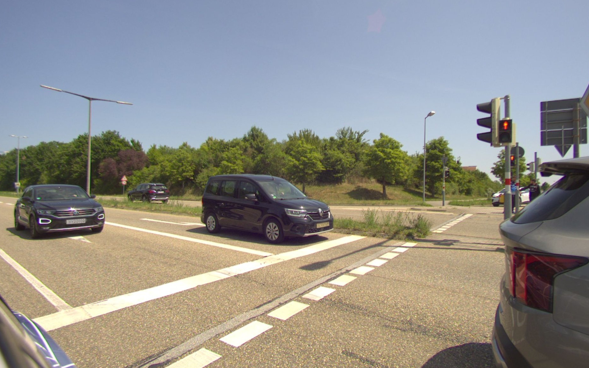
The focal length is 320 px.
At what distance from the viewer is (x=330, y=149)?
142ft

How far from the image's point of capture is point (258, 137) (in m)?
49.8

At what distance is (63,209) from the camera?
9.25 m

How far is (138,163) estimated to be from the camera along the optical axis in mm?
57772

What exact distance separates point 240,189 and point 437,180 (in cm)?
3593

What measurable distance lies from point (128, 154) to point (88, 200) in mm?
53108

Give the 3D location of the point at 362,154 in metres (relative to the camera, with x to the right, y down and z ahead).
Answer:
(9.16, -3.93, 42.67)

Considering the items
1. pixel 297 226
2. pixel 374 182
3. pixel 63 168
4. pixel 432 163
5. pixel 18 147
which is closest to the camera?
pixel 297 226

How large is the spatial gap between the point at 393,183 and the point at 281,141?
19.3 metres

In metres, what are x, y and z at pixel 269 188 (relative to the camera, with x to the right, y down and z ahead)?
(-0.76, 0.15, 9.76)

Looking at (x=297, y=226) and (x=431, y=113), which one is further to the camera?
(x=431, y=113)

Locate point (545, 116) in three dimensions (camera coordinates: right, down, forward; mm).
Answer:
(15777, -4137, 19926)

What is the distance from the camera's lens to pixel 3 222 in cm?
1315

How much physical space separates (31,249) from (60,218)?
1.86 metres

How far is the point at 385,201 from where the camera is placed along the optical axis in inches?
1156

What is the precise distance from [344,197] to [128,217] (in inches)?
941

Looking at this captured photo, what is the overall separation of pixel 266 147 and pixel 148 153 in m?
39.3

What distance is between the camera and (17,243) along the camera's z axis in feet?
27.3

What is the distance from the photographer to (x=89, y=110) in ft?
88.7

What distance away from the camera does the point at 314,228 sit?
311 inches

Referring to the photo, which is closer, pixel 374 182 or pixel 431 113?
pixel 431 113

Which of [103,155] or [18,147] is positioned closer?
[18,147]

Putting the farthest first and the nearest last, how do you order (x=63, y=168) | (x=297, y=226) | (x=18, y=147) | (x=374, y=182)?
(x=63, y=168) > (x=18, y=147) > (x=374, y=182) > (x=297, y=226)
